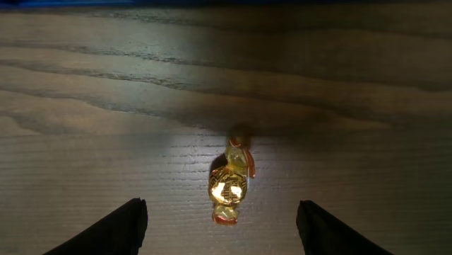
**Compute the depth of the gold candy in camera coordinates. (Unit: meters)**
0.127 metres

